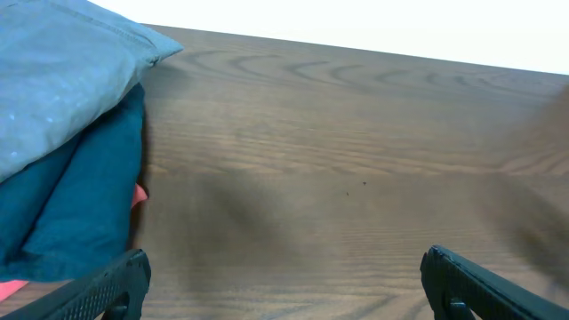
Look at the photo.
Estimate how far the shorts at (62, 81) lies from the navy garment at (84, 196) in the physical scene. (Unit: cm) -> The vector from the navy garment at (84, 196) to the shorts at (62, 81) has a length of 11.2 cm.
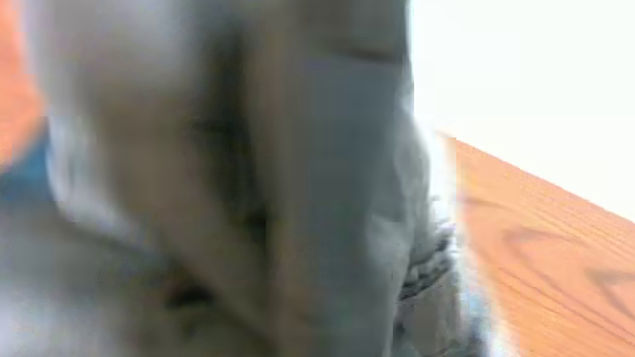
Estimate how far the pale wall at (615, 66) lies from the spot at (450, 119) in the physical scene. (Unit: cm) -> The vector from the spot at (450, 119) to the pale wall at (615, 66) has a length of 16.1 cm.
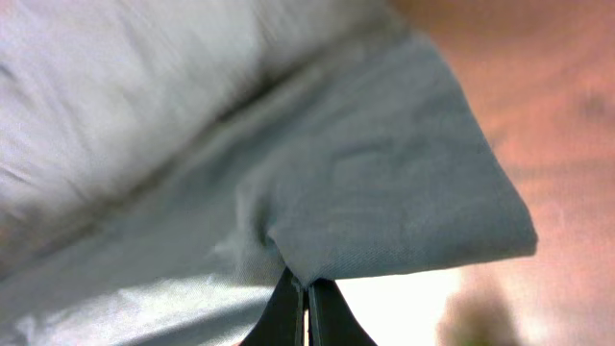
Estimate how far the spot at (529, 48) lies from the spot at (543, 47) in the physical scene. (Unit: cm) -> The vector from the spot at (543, 47) to the spot at (529, 48) has a length of 0.8 cm.
